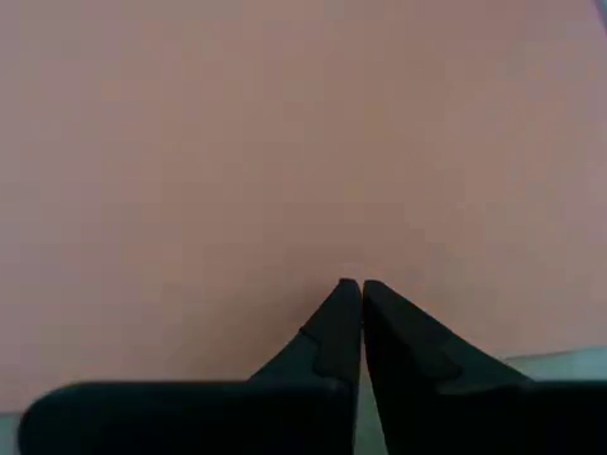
sensor-to-surface at <372, 223> distance (m): 0.127
closest between the surface at <584, 238> and the surface at <185, 397>: surface at <185, 397>
direct distance the surface at <584, 238>–the surface at <453, 206> (m): 0.046
sensor-to-surface at <453, 206> distance (m): 0.130
measured depth of the surface at <325, 354> (m): 0.065
